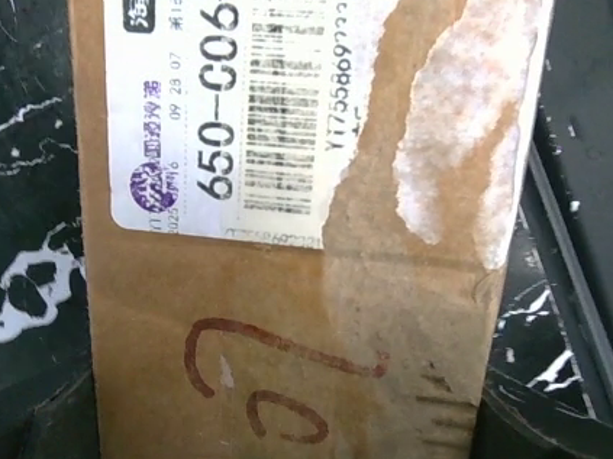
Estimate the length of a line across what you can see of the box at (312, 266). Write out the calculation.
Actual span ≈ 6.9 cm
Endpoints: (87, 266), (503, 266)
Span in the image = 503 - 87 = 416 px
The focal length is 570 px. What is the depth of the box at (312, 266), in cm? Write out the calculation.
Distance from the camera = focal length · actual span / span in the image = 570 · 6.9 / 416 = 9.5 cm
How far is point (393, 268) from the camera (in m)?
0.091
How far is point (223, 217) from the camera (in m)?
0.091
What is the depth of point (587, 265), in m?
0.245
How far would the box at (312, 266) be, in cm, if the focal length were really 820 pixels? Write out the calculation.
Distance from the camera = focal length · actual span / span in the image = 820 · 6.9 / 416 = 13.6 cm
